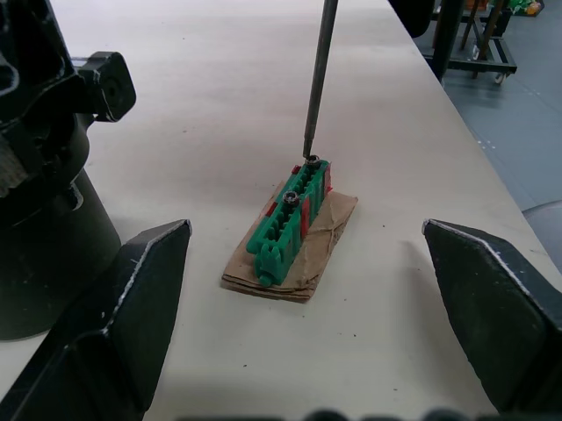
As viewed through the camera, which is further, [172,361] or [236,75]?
[236,75]

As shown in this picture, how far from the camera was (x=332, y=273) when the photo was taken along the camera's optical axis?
4.11 inches

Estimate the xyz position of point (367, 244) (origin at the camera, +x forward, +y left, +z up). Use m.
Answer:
(0.112, -0.028, -0.011)

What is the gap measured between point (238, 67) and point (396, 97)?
3.85 inches

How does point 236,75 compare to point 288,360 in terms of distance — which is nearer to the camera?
point 288,360

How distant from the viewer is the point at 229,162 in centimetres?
14.5

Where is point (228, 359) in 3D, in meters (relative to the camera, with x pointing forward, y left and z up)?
(0.086, 0.013, -0.037)

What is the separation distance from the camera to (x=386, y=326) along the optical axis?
0.09 m

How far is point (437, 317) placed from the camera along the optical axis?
0.306 feet

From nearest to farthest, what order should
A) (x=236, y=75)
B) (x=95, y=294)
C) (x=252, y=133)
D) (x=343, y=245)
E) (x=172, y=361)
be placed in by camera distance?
(x=95, y=294), (x=172, y=361), (x=343, y=245), (x=252, y=133), (x=236, y=75)

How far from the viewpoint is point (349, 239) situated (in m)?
0.11

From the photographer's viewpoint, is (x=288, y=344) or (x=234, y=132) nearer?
(x=288, y=344)

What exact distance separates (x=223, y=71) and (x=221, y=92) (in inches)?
1.14

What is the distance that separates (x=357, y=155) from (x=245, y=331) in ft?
0.29

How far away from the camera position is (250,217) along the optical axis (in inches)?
4.80

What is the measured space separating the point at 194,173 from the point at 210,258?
0.149 feet

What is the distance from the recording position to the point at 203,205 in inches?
4.97

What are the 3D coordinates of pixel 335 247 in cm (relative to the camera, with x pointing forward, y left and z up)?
(11.2, -1.8, -1.2)

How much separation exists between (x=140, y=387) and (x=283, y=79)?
0.18 m

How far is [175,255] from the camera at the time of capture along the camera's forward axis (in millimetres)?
89

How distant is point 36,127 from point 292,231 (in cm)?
6.3

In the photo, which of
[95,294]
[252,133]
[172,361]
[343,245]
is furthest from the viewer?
[252,133]

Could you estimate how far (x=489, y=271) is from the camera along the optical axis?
71 millimetres
